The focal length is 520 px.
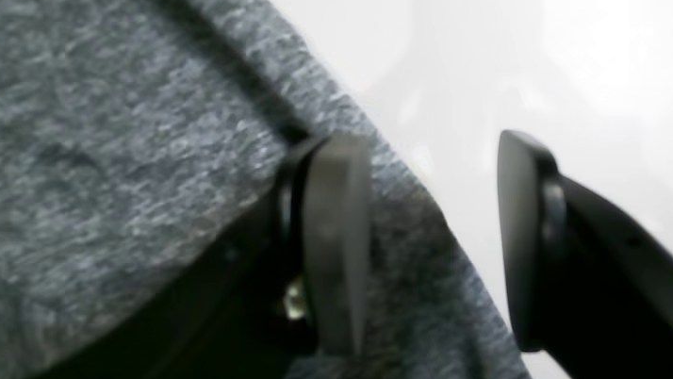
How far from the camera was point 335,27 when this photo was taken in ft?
0.432

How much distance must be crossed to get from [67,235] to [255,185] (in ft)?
0.138

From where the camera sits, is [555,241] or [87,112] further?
[87,112]

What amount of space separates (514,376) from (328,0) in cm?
10.1

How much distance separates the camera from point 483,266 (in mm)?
123

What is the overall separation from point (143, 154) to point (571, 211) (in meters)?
0.101

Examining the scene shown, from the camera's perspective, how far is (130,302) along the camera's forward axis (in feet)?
0.400

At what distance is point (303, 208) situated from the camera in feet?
0.287

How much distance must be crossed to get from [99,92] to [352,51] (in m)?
0.061

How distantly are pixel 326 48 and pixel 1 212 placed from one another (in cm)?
8.3

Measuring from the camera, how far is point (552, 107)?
12.8cm

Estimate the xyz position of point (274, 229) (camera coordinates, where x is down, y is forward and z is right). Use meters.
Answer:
(0.006, 0.087, -0.009)

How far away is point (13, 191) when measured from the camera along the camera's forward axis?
135mm

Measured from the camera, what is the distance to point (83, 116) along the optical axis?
135 mm

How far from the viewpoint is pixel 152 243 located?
13.0 cm

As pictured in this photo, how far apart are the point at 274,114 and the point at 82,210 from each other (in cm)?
4.9

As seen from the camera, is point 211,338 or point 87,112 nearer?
point 211,338

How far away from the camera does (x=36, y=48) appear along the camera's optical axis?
13.7cm

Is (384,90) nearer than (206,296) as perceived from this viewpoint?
No

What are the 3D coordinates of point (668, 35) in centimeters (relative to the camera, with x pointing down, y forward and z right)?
(-4.2, 12.6, 9.0)

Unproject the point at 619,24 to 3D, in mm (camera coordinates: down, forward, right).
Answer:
(-44, 127, 76)
